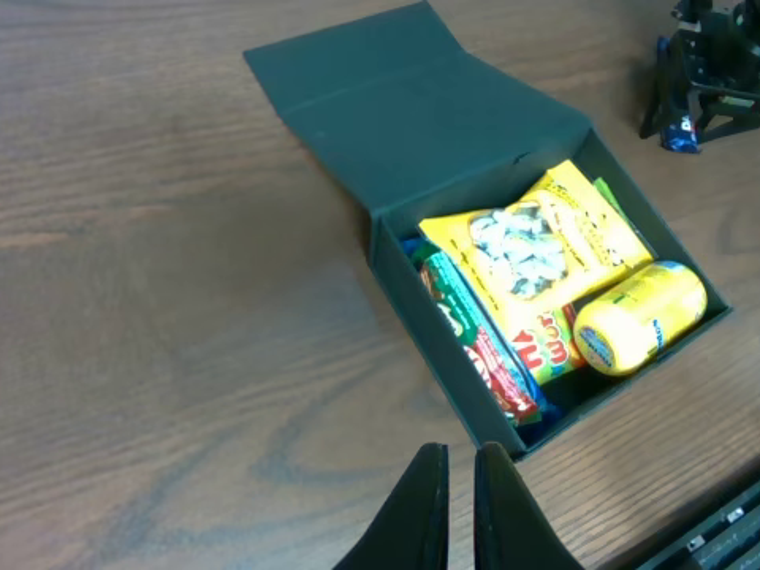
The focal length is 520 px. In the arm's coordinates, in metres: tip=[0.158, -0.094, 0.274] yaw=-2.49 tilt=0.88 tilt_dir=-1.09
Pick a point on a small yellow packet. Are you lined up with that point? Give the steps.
Small yellow packet: at (540, 250)
Going straight down, the gripper lands at: (370, 495)
Error right in the image ≈ 0.114 m
Error up in the image ≈ 0.174 m
Image right, in the arm's axes = (cos(yaw), sin(yaw)) = (cos(-2.49), sin(-2.49)) = (-0.795, -0.606)
Image up, in the arm's axes = (-sin(yaw), cos(yaw)) = (0.606, -0.795)
Move = error right × image right + error up × image up = 0.114 × (-0.795, -0.606) + 0.174 × (0.606, -0.795) = (0.015, -0.207) m
Target = tip + move = (0.158, -0.094) + (0.015, -0.207) = (0.173, -0.301) m
Length of the move = √(0.015² + (-0.207)²) = 0.208 m
Lined up (within 0.02 m)? 0.208 ≥ 0.02, so no
